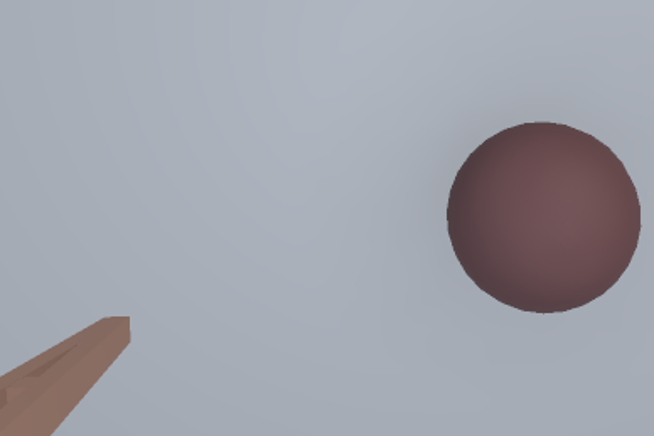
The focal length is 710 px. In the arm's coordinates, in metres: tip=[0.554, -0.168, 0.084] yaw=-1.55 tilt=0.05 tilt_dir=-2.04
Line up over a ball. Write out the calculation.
Ball: at (543, 218)
Going straight down, the gripper lands at: (388, 244)
Error right in the picture ~ 0.029 m
Error up in the picture ~ 0.016 m
Picture right, in the arm's axes = (cos(yaw), sin(yaw)) = (cos(-1.55), sin(-1.55)) = (0.021, -1.000)
Picture up, in the arm's axes = (-sin(yaw), cos(yaw)) = (1.000, 0.021)
Move = error right * picture right + error up * picture up = 0.029 * (0.021, -1.000) + 0.016 * (1.000, 0.021) = (0.017, -0.029) m
Goal = tip + move = (0.554, -0.168) + (0.017, -0.029) = (0.571, -0.197) m
Length of the move = sqrt(0.017**2 + (-0.029)**2) = 0.034 m
Lined up to begin with (within 0.02 m)? 0.034 >= 0.02, so no
